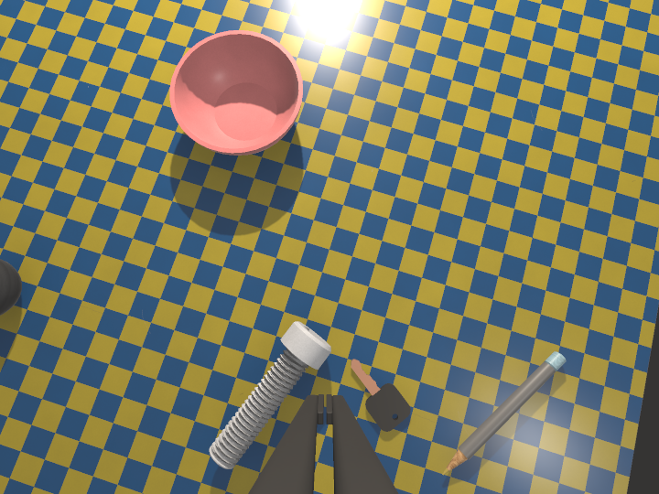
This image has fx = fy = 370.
Range to the key @ (383, 401)? A rough figure will do. Reply in plain English.
Estimated at 10 in.
Distance between the pen @ (506, 410) and the bolt @ (269, 393) please
A rough figure will do. Reply in plain English.
Somewhere around 6 in.
The bowl @ (236, 92) closer than the pen @ (506, 410)?
no
Depth to the bolt @ (269, 393), please. A rough figure will do. Reply in plain English.
The camera is 9 in from the bolt @ (269, 393).
